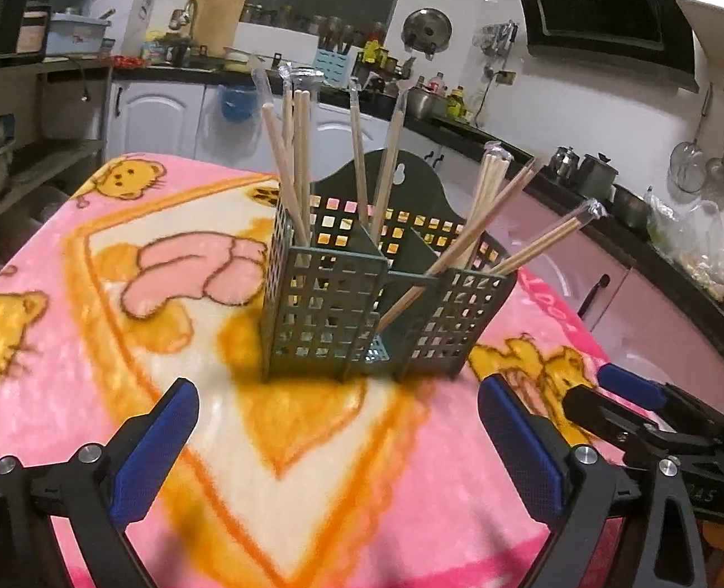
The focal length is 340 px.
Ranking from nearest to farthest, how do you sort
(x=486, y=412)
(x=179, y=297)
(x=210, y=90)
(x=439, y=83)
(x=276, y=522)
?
1. (x=486, y=412)
2. (x=276, y=522)
3. (x=179, y=297)
4. (x=210, y=90)
5. (x=439, y=83)

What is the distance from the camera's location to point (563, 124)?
1.15 meters

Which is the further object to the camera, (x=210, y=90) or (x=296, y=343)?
(x=210, y=90)

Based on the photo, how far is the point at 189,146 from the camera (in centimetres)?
121.3

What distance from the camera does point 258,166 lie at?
1.36 m

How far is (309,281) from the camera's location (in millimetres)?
200

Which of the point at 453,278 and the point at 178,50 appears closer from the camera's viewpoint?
the point at 453,278

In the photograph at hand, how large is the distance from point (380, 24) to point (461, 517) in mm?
2205

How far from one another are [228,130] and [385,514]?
4.702 feet

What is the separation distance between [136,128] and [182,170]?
3.135 ft

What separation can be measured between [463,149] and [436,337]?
84.9 cm

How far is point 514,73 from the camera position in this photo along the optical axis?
54.51 inches

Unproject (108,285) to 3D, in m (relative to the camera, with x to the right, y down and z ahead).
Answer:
(-0.227, -0.007, 0.250)

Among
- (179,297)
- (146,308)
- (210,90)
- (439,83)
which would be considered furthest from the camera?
(439,83)

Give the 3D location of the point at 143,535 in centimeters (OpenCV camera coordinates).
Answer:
(-10.7, 12.5, 11.6)

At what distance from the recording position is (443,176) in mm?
1051

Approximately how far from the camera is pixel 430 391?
0.914 ft

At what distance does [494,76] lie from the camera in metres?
1.51

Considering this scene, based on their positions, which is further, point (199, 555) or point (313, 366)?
point (313, 366)

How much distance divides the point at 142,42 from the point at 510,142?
6.508 feet

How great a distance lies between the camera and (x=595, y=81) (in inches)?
37.56

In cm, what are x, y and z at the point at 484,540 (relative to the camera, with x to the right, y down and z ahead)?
(8.4, 16.0, 17.2)

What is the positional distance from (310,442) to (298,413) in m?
0.02
